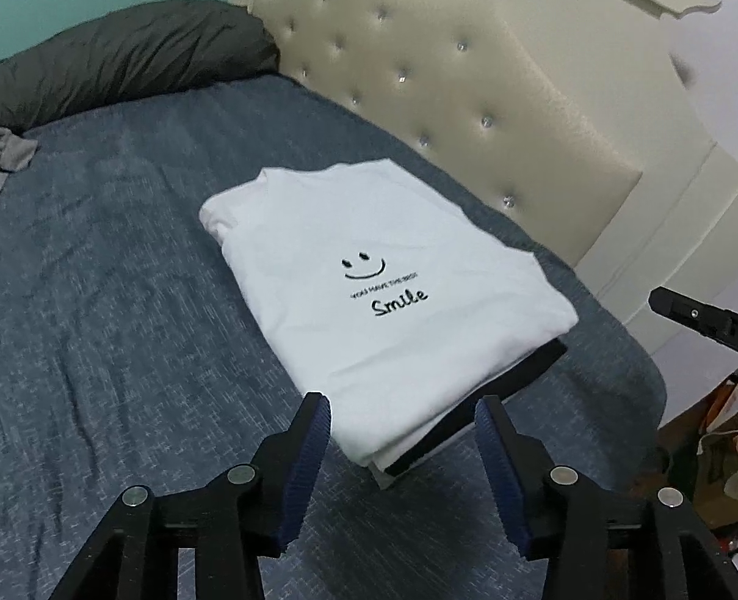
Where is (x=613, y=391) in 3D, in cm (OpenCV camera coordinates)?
(30.4, 11.5, 39.5)

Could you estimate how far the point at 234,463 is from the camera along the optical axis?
0.289 m

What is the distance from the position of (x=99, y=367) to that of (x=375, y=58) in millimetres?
674

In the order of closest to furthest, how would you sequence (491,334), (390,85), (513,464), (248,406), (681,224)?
1. (513,464)
2. (491,334)
3. (248,406)
4. (681,224)
5. (390,85)

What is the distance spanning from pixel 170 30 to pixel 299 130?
0.426 meters

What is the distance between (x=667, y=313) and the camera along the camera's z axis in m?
0.192

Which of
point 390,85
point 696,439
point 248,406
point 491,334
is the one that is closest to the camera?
point 491,334

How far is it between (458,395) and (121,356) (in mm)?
327

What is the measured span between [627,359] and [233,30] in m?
1.016

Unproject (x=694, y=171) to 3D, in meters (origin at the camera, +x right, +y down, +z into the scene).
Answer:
(0.422, -0.174, 0.339)

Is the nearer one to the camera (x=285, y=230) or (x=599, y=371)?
(x=285, y=230)

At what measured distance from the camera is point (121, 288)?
0.374m

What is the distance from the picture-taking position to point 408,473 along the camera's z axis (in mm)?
303

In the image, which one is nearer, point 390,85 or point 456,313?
point 456,313

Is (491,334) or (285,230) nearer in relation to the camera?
(491,334)

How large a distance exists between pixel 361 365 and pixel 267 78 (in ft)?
2.753

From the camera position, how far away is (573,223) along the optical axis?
499 millimetres

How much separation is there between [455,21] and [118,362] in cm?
66.4

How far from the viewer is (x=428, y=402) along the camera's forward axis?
0.227m

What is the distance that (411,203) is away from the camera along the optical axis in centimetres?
38.2

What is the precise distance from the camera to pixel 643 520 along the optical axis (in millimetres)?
55

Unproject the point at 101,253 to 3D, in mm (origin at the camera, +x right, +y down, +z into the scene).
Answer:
(-346, -60, 396)

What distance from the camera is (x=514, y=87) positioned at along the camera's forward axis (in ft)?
1.548
